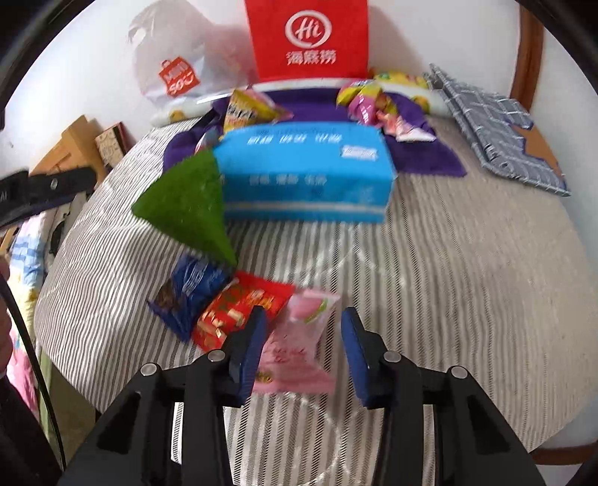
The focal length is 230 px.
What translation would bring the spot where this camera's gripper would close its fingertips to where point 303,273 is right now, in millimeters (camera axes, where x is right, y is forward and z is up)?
(-2, 44, 22)

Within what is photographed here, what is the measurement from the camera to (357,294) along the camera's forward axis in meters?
0.161

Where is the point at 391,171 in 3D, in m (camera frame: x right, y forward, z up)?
(0.064, 0.151, 0.060)

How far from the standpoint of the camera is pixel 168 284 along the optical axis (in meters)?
0.159

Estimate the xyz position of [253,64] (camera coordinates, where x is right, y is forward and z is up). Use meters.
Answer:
(-0.117, 0.391, 0.442)

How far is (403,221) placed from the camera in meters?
0.195

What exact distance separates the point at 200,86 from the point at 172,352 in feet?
1.606

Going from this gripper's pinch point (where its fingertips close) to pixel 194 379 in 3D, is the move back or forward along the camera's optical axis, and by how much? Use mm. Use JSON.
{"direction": "back", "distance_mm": 68}

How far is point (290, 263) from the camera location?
0.178 metres

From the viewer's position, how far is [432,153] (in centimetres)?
21.2

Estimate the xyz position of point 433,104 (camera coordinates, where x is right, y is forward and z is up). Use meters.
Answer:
(0.244, 0.314, 0.283)

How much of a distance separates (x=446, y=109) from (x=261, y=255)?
17.05 inches

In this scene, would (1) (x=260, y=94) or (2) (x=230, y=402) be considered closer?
(2) (x=230, y=402)

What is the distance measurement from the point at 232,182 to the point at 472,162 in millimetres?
326

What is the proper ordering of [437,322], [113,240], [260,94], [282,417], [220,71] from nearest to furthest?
[282,417]
[437,322]
[113,240]
[260,94]
[220,71]

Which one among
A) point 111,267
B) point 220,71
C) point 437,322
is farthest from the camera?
point 220,71

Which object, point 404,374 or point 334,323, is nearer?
point 404,374

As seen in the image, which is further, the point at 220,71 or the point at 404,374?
the point at 220,71

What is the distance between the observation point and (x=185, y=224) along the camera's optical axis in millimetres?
141

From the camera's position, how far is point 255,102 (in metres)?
0.250

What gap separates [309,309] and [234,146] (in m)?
0.148

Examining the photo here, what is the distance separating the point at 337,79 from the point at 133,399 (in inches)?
18.97

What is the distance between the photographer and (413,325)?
0.470ft

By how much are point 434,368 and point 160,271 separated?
9.40 inches

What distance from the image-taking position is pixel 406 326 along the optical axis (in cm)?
14.4

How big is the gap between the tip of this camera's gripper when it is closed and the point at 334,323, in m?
0.030

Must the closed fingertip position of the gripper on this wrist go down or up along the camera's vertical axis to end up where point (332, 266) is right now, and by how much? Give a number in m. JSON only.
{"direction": "up", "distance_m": 0.027}
